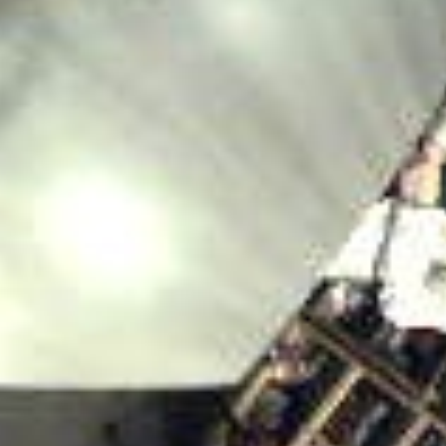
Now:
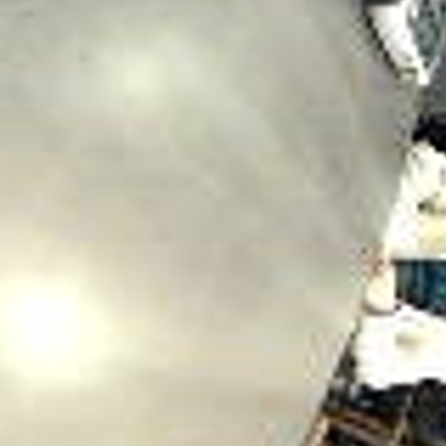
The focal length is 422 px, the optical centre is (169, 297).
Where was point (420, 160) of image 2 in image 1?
out of view
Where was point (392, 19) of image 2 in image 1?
out of view
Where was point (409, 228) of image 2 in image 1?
out of view
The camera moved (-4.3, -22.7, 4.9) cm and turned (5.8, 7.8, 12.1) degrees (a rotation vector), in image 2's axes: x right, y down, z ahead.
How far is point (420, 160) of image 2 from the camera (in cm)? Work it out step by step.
Same point in image 1: out of view, so can't triangulate
Depth by eye ~ 88.3 cm
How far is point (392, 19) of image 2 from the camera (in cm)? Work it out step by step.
Same point in image 1: out of view, so can't triangulate
Depth by eye ~ 33.3 cm
